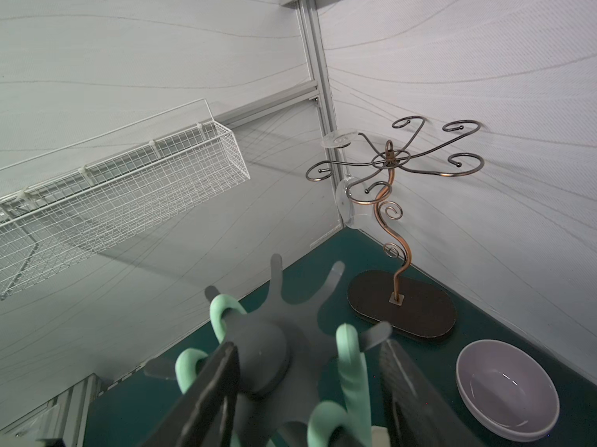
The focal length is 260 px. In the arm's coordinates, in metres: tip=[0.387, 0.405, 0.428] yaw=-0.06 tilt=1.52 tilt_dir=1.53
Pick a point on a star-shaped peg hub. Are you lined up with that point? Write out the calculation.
Star-shaped peg hub: pixel (262, 355)
Spot straight below the gripper: (318, 391)
Error right in the image ≈ -0.021 m
Error up in the image ≈ 0.009 m
Image right, in the arm's axes = (cos(yaw), sin(yaw)) = (cos(-0.06), sin(-0.06)) = (0.998, -0.060)
Image up, in the arm's axes = (-sin(yaw), cos(yaw)) = (0.060, 0.998)
Move = error right × image right + error up × image up = -0.021 × (0.998, -0.060) + 0.009 × (0.060, 0.998) = (-0.020, 0.010) m
New position = tip + move = (0.387, 0.405) + (-0.020, 0.010) = (0.367, 0.415) m
Length of the move = √((-0.020)² + 0.010²) = 0.022 m
Lined up (within 0.02 m)? 0.022 ≥ 0.02, so no
